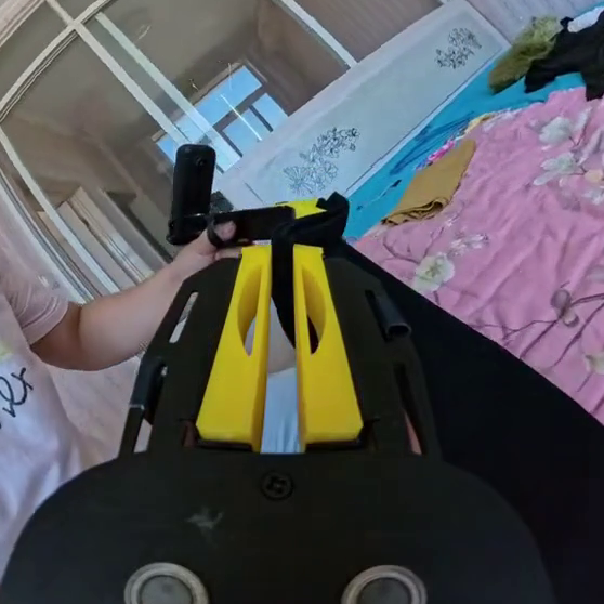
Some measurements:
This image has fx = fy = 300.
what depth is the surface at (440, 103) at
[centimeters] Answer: 132.2 cm
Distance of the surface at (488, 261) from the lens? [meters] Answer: 0.412 m
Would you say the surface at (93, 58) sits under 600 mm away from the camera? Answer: no
